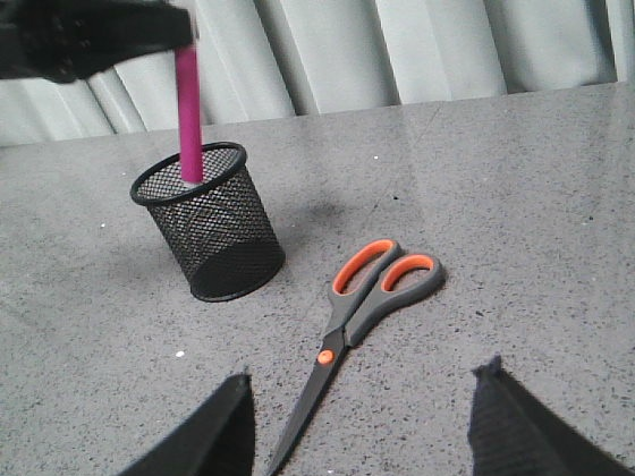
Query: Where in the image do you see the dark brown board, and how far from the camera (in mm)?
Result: The camera can't see the dark brown board from here.
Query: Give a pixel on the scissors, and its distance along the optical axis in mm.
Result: (353, 326), 363 mm
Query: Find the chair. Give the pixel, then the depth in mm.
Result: I can't answer that: there isn't a chair in the photo.
